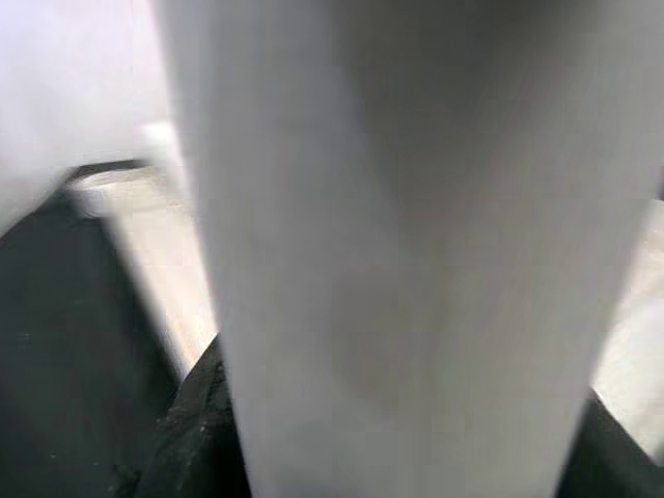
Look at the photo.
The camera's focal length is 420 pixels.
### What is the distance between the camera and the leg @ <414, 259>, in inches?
2 inches

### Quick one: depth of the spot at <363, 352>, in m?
0.06 metres

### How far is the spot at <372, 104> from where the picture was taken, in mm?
51 millimetres

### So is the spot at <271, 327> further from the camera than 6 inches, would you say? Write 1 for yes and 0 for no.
0

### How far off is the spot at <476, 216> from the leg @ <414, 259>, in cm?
1 centimetre

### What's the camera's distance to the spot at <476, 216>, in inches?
2 inches

